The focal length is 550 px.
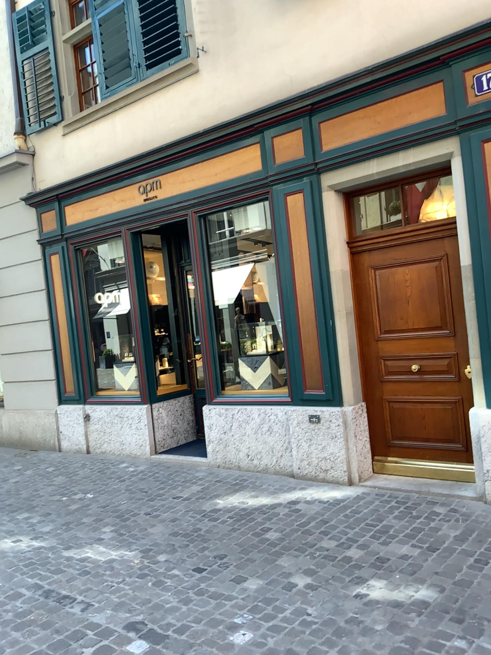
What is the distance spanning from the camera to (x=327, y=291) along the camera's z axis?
4906 mm

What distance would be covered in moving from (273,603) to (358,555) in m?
0.75

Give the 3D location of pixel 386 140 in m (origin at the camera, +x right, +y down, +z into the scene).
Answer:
(1.14, -1.51, 4.48)

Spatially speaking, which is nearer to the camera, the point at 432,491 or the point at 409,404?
the point at 432,491

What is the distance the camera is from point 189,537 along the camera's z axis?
403 cm

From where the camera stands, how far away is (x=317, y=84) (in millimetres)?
4727

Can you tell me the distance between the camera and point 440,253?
15.1ft

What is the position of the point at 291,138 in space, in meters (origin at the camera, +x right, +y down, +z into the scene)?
(0.41, -1.70, 4.96)

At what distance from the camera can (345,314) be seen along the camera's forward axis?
4.93 meters

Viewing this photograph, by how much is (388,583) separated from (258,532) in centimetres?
115

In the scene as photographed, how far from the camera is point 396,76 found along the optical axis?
434 centimetres

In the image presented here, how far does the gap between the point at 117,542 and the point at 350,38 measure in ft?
14.6

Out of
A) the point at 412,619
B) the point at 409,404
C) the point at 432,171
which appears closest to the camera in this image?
the point at 412,619

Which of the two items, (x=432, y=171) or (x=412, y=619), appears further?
(x=432, y=171)

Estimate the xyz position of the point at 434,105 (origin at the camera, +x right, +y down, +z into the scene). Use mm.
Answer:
(1455, -1705, 4223)

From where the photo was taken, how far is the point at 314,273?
4.97 m

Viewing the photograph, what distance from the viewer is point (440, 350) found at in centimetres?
466

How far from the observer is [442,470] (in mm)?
4672

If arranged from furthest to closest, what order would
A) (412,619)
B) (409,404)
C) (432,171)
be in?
(409,404), (432,171), (412,619)

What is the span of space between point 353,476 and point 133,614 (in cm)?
245

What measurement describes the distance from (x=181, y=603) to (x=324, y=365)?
249 cm

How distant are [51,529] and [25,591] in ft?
3.40
